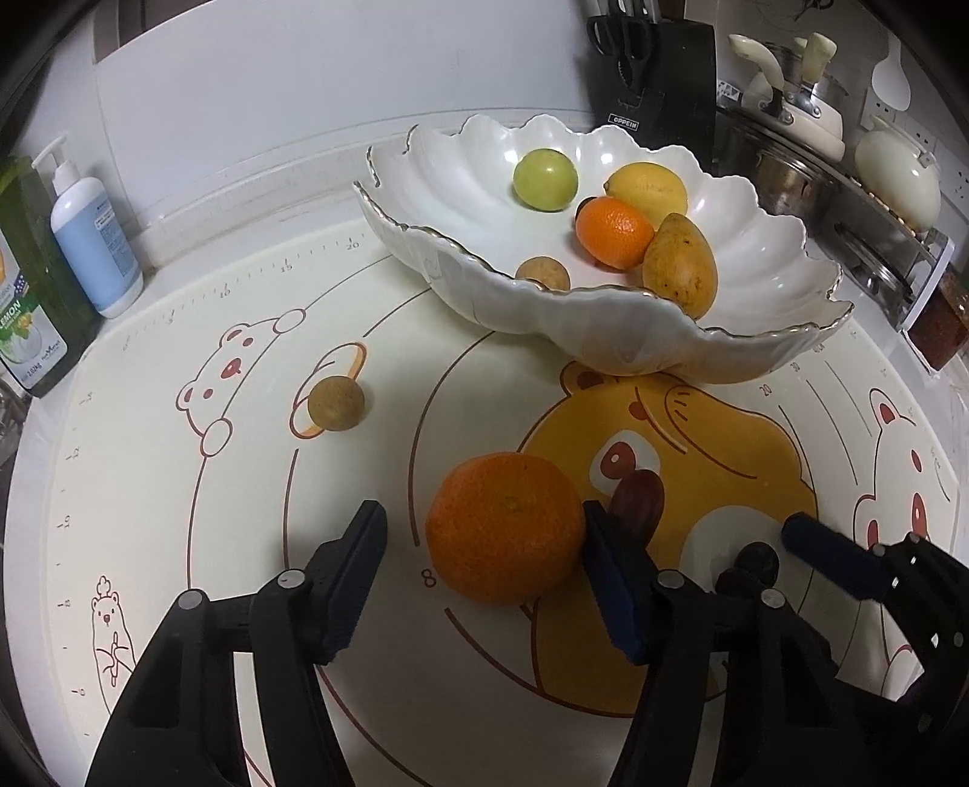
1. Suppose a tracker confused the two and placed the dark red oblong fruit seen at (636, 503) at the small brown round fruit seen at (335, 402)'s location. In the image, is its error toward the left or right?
left
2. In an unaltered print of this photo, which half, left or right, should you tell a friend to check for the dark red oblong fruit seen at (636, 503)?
right
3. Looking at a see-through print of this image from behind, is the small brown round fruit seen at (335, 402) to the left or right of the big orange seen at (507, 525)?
right
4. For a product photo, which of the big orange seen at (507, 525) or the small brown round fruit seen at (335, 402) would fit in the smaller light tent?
the small brown round fruit
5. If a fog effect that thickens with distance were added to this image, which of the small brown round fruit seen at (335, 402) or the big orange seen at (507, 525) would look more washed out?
the small brown round fruit
